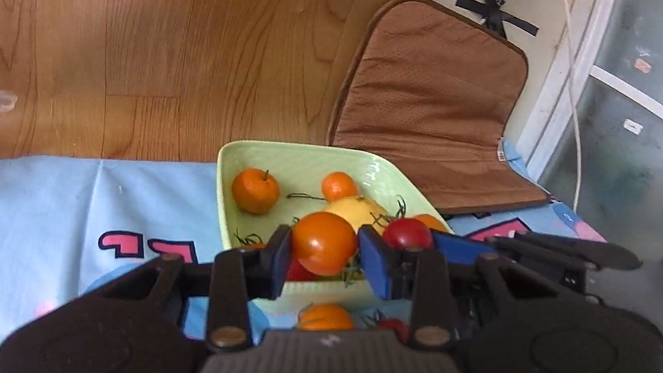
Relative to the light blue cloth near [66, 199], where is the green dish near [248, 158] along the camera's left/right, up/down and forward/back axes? Right 14.9cm, then up 3.4cm, then forward 7.9cm.
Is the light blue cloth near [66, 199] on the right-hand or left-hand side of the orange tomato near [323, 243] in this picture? Left.
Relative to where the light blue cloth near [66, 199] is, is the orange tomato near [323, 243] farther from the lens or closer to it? Closer.
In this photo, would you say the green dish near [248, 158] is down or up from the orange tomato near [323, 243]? Up.
